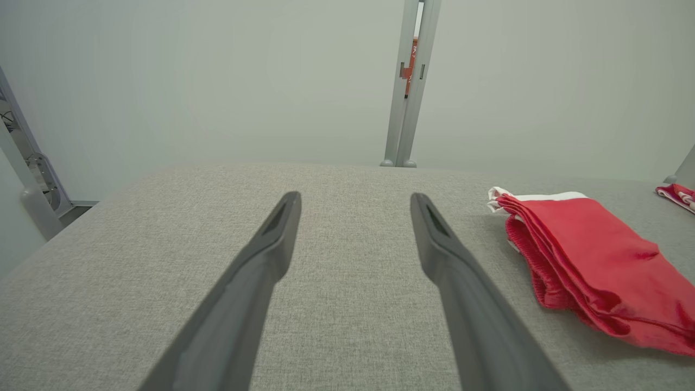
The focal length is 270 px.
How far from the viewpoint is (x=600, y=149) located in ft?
2.58

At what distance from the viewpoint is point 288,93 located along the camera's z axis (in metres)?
0.67

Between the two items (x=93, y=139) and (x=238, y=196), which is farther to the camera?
(x=93, y=139)

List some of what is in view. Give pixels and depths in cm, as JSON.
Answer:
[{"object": "garment", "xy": [587, 266], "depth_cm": 20.6}]

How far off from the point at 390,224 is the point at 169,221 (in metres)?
0.25

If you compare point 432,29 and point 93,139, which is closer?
point 432,29

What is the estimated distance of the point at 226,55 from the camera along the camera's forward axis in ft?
2.02

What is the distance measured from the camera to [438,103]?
696mm

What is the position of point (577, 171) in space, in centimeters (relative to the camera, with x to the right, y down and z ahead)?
(71.9, -4.4, 81.7)

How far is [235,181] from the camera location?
371 mm

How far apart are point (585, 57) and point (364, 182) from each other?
0.71m

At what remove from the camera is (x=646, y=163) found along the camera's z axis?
0.82 meters

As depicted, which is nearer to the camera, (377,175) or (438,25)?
(377,175)

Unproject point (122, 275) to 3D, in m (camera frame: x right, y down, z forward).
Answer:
(-0.203, 0.080, 0.226)

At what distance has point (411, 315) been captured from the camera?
0.21 meters

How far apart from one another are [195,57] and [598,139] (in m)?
1.13

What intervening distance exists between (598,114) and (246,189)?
0.94 meters

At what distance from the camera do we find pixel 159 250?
0.826ft
